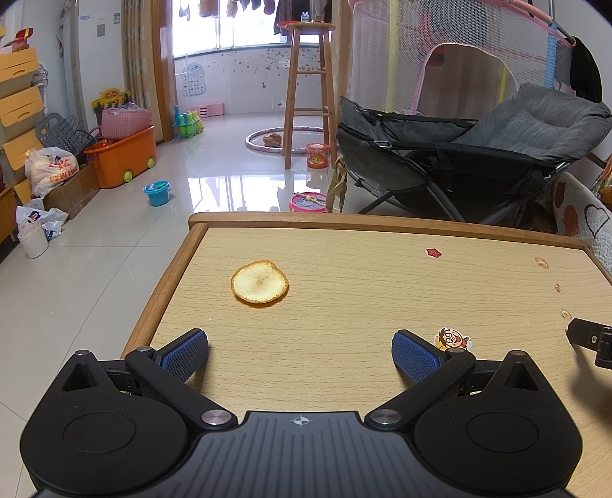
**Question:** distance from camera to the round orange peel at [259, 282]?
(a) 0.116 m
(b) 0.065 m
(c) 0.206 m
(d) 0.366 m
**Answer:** (c) 0.206 m

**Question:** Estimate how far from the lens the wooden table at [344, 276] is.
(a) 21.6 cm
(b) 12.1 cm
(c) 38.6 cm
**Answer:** (a) 21.6 cm

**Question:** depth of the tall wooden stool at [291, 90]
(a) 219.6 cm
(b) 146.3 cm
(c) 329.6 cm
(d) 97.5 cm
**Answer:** (b) 146.3 cm

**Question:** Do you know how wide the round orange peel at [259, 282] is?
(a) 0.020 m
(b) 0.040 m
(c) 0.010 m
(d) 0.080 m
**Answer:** (b) 0.040 m

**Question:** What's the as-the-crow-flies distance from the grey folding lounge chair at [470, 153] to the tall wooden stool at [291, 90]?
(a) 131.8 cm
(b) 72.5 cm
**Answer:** (a) 131.8 cm

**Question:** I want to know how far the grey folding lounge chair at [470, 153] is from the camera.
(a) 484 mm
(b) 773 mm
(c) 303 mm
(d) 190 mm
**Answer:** (a) 484 mm

